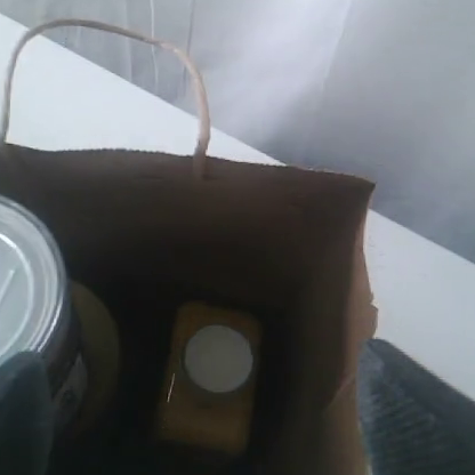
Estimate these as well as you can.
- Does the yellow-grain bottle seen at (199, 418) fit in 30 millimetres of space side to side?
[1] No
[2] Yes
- 1
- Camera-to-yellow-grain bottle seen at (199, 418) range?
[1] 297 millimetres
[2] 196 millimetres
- 1
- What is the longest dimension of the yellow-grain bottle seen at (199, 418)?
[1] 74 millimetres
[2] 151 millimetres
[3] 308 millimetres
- 1
